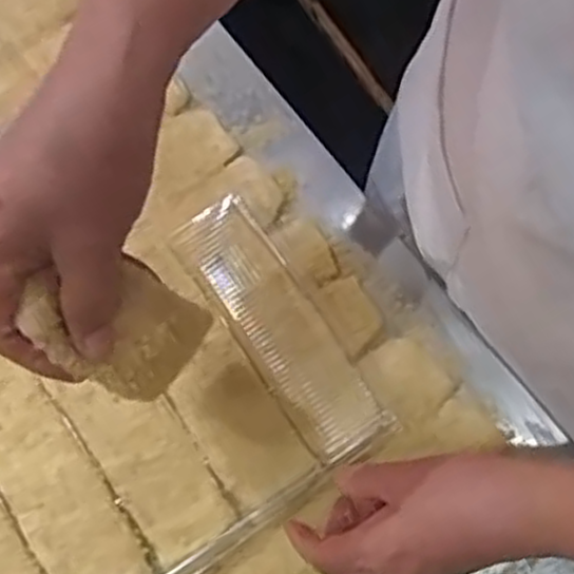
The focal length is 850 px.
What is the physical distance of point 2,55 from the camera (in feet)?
2.15

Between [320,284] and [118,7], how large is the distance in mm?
308

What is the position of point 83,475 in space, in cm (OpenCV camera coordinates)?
(-13.0, 12.1, 54.8)

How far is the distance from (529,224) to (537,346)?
0.344ft

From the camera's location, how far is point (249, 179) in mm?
628

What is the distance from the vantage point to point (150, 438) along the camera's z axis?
553mm

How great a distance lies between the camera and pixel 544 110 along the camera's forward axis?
0.34m

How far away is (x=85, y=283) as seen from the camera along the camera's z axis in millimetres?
352

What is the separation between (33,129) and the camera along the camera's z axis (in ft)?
1.06

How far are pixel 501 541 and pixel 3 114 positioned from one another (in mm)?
473

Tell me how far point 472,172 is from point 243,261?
0.22 metres

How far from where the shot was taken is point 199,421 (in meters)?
0.55

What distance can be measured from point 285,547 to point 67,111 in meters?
0.34

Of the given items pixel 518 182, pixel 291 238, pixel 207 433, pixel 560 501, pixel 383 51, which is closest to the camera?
pixel 518 182

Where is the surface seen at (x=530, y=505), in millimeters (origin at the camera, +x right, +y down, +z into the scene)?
(123, 111, 420)

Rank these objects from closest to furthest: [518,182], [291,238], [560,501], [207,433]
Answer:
[518,182]
[560,501]
[207,433]
[291,238]

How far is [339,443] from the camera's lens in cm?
55.0

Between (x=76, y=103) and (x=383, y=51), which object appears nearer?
(x=76, y=103)

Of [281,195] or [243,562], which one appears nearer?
[243,562]

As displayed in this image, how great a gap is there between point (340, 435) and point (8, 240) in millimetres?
286

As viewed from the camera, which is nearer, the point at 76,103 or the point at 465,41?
the point at 76,103

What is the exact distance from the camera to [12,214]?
0.33 m

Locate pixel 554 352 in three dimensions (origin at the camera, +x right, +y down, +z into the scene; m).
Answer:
(0.142, 0.035, 0.441)
